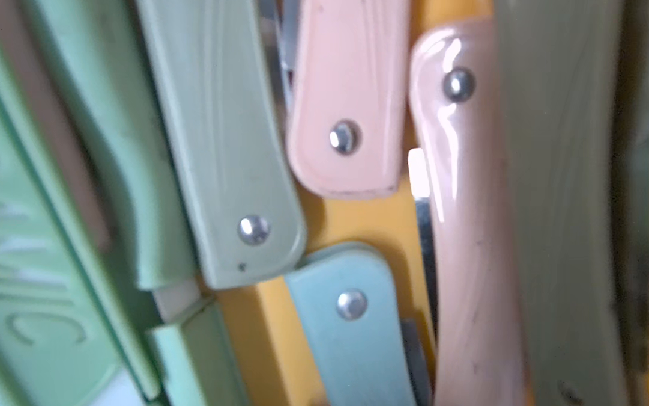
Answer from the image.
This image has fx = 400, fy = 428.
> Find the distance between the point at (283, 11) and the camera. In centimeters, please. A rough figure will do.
Maybe 7 centimeters.
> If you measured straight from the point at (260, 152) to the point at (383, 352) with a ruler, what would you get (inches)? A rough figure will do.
Roughly 2 inches.
